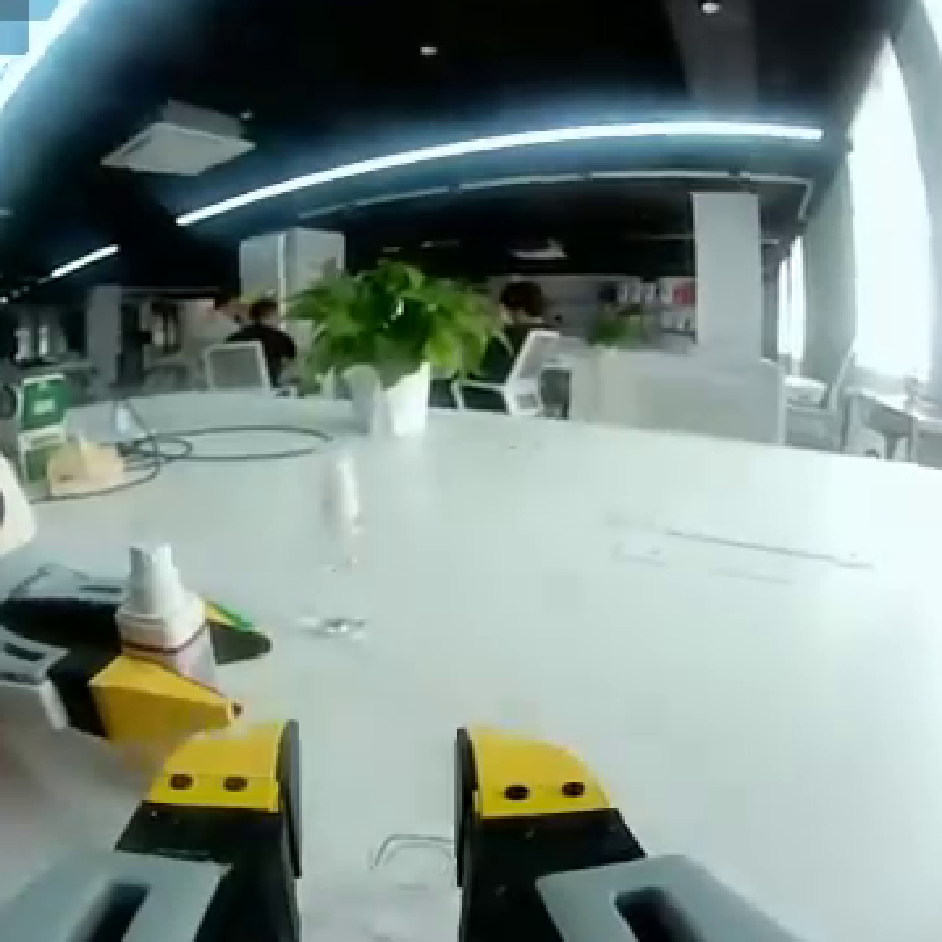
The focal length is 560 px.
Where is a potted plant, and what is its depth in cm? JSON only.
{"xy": [400, 326], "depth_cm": 89.9}
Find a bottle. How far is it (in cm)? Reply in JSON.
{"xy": [158, 617], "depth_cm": 17.6}
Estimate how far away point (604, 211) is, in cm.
468.0
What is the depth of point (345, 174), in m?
4.06
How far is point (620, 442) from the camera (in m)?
0.93
